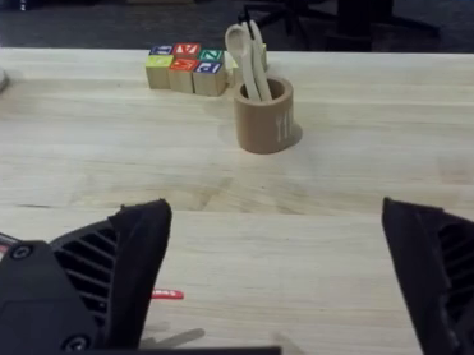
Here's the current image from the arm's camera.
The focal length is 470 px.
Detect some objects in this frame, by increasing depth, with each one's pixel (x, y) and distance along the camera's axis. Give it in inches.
1. red pen: [162, 294]; 12.8 in
2. brown wooden cup: [262, 128]; 17.6 in
3. wooden spoon: [238, 40]; 17.9 in
4. wooden alphabet block: [208, 77]; 21.2 in
5. wooden alphabet block: [180, 72]; 21.5 in
6. wooden alphabet block: [157, 67]; 21.7 in
7. wooden alphabet block: [206, 55]; 22.4 in
8. wooden alphabet block: [180, 50]; 22.9 in

